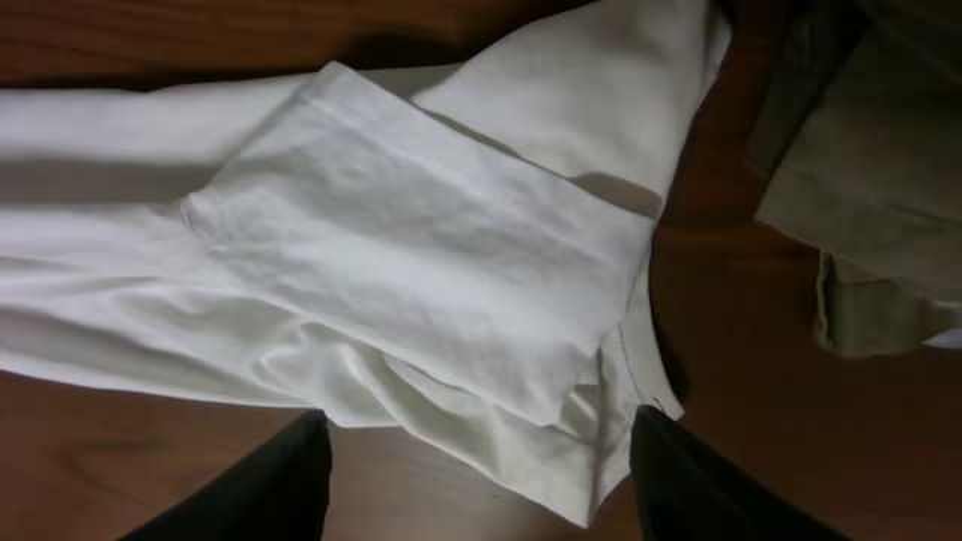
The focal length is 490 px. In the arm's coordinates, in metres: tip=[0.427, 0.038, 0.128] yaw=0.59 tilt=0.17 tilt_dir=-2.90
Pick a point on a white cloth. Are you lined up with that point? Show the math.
White cloth: at (142, 308)
Where the gripper would land: (522, 254)
Error right in the image ≈ -0.204 m
Error up in the image ≈ -0.049 m
Image right, in the arm's axes = (cos(yaw), sin(yaw)) = (cos(0.59), sin(0.59)) = (0.831, 0.556)
Image up, in the arm's axes = (-sin(yaw), cos(yaw)) = (-0.556, 0.831)
Move = error right × image right + error up × image up = -0.204 × (0.831, 0.556) + (-0.049) × (-0.556, 0.831) = (-0.142, -0.154) m
Goal = tip + move = (0.427, 0.038) + (-0.142, -0.154) = (0.285, -0.116) m
Length of the move = √((-0.142)² + (-0.154)²) = 0.209 m
Lined up (within 0.02 m)? 0.209 ≥ 0.02, so no
